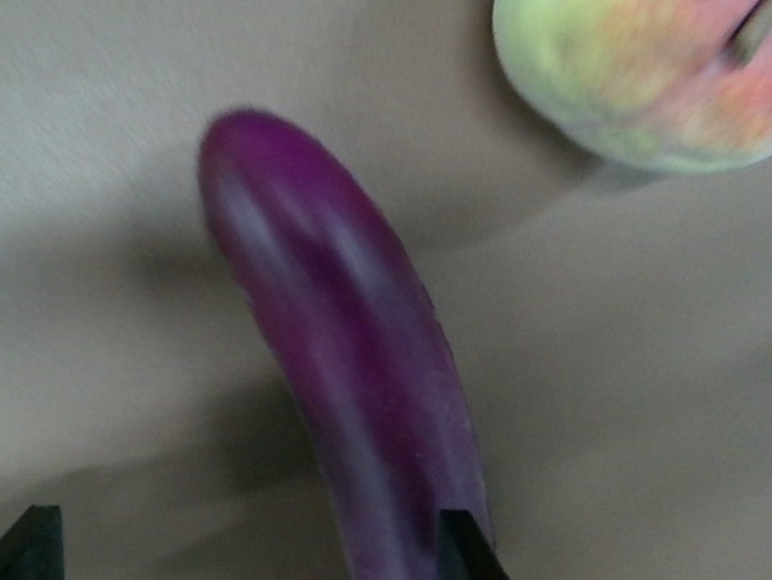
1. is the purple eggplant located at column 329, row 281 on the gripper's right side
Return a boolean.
true
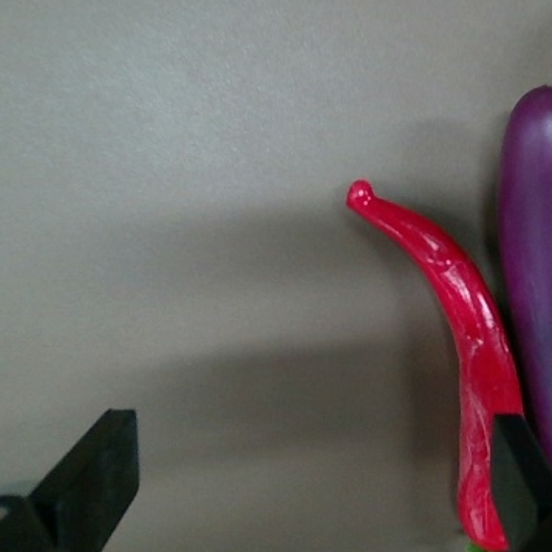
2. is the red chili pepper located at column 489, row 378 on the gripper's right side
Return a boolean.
true
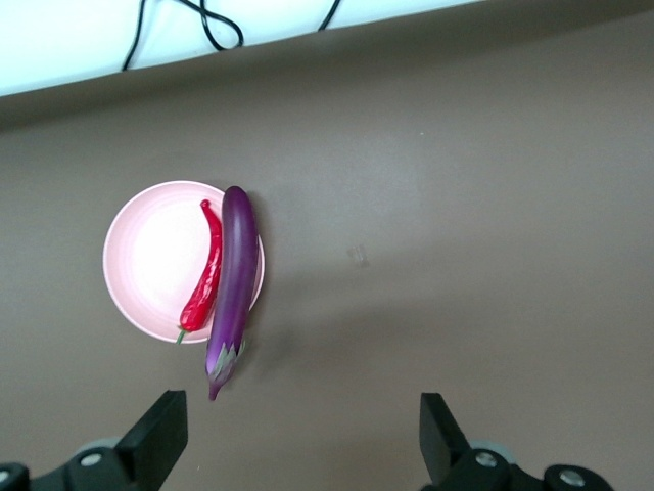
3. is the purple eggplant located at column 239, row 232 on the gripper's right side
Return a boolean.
false
